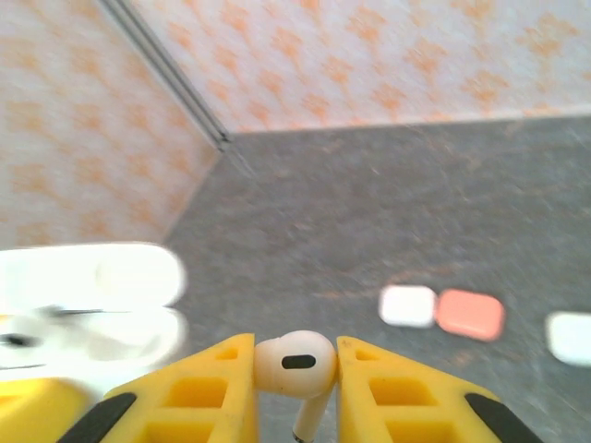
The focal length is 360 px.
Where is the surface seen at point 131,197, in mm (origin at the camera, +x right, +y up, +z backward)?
(-335, 41, -718)

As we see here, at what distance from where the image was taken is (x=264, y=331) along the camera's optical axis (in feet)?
1.540

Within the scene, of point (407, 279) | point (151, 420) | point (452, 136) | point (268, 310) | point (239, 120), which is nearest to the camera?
point (151, 420)

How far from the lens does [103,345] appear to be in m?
0.109

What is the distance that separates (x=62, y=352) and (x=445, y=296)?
353mm

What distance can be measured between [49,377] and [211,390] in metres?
0.063

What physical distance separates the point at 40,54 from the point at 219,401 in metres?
0.707

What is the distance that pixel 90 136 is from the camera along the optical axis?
2.114 ft

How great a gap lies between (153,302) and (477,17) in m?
0.502

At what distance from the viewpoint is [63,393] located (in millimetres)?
103

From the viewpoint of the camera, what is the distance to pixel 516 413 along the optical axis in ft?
1.014

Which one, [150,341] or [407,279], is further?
[407,279]

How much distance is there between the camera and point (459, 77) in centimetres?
51.3

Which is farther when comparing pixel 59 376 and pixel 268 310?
pixel 268 310

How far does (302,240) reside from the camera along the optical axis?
0.535 m

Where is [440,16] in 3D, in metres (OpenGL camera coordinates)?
(0.181, 0.258, -0.456)

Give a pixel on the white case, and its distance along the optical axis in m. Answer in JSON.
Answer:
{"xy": [407, 305], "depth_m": 0.387}

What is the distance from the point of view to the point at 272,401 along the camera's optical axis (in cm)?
40.9
